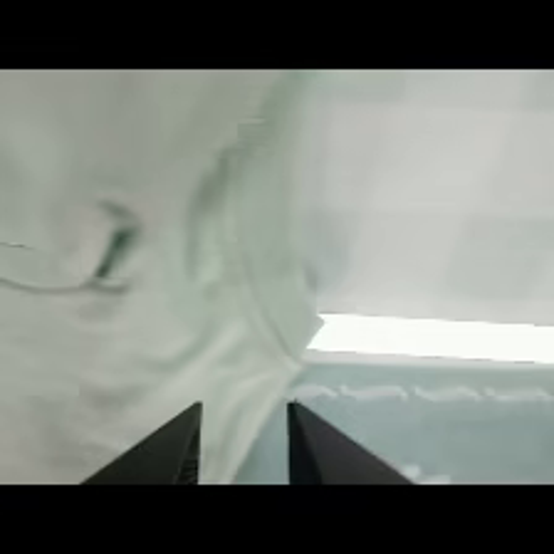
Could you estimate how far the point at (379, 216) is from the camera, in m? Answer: 0.230 meters
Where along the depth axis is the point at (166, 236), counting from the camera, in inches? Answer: 9.3 inches
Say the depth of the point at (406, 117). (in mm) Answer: 205 millimeters
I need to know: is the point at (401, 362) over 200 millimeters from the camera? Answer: yes
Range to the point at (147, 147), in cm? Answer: 21.2 centimeters
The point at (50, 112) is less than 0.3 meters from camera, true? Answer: yes
